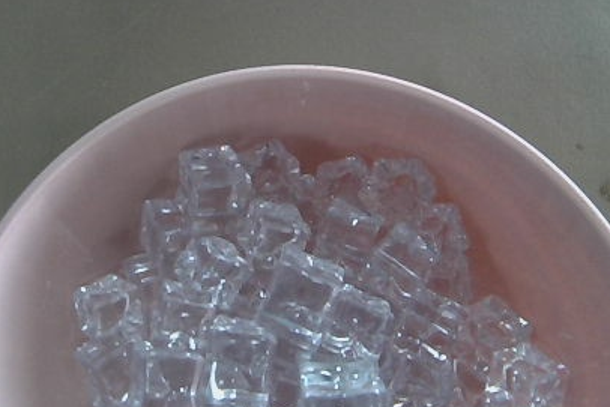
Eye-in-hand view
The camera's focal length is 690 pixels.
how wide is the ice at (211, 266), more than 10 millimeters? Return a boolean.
true

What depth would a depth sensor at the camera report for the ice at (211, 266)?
246 millimeters

